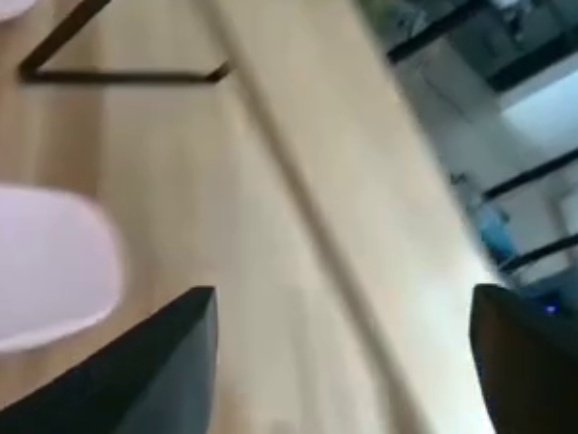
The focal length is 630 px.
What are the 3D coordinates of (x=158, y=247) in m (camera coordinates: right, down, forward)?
(-0.087, 0.020, 0.419)

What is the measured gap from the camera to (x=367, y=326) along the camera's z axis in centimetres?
29.6

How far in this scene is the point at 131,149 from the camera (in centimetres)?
43.8

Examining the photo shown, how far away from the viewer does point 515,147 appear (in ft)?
17.128

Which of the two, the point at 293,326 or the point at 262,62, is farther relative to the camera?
the point at 293,326

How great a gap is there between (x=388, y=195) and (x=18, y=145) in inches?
8.62

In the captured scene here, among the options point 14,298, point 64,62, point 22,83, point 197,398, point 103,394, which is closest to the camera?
point 103,394

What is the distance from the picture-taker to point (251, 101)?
1.000 feet

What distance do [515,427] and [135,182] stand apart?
0.367 metres

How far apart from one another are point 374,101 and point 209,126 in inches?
6.36

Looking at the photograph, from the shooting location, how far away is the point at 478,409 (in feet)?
1.137

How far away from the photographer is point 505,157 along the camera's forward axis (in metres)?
4.868

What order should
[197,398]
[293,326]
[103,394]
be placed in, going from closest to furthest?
1. [103,394]
2. [197,398]
3. [293,326]

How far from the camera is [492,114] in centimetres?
515.3

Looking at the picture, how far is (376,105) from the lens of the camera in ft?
1.381

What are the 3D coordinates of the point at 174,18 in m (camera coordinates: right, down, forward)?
(-0.102, -0.177, 0.554)

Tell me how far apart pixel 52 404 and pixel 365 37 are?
0.434 meters

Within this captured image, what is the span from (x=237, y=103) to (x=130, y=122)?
150 millimetres

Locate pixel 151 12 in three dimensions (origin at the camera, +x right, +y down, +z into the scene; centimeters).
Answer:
(-11.7, -17.4, 52.9)

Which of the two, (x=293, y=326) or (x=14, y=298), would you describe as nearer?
(x=14, y=298)

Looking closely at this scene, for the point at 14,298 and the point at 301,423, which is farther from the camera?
the point at 301,423

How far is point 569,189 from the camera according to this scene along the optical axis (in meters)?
4.359

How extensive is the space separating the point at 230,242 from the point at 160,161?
81mm
